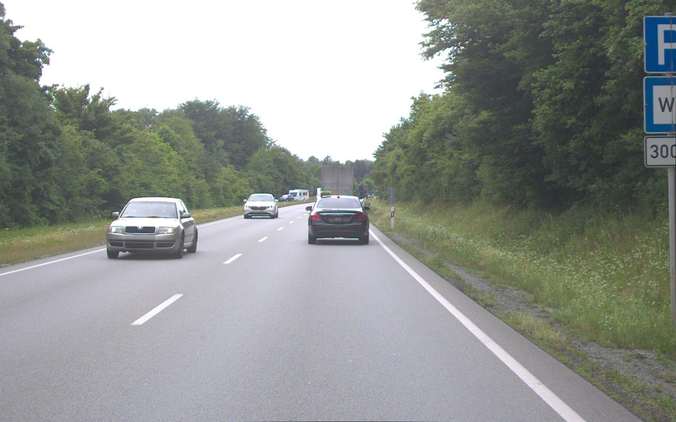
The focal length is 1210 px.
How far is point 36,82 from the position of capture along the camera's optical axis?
62.4m

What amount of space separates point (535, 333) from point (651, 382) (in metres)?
3.09

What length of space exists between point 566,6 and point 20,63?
146ft

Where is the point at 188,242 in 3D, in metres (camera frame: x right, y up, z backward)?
(-3.52, -0.85, -28.73)

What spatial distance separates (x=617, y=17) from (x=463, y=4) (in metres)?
8.88

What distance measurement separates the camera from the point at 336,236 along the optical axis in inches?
1365

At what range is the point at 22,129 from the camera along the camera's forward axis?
6138cm

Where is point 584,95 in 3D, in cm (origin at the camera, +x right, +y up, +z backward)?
(566, 251, -2748)

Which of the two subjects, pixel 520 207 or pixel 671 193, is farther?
pixel 520 207

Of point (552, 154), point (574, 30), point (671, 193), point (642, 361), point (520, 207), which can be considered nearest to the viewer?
point (642, 361)

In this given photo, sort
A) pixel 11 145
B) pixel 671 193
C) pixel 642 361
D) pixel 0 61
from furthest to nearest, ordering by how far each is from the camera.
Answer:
pixel 0 61, pixel 11 145, pixel 671 193, pixel 642 361

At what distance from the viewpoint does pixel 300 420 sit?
320 inches

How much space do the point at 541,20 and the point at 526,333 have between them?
18.1 m

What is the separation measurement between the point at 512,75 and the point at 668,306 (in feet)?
65.6

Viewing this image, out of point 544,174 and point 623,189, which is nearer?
point 623,189

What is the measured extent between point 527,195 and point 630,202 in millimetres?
13233

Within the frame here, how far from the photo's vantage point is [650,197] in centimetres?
2752

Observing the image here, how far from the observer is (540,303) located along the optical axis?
17.4 m

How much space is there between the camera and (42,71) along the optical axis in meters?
69.3

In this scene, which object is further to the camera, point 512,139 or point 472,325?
point 512,139

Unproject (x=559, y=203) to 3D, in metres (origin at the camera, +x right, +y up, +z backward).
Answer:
(7.16, 0.11, -38.68)

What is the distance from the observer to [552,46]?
32772 mm

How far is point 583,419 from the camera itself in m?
8.23
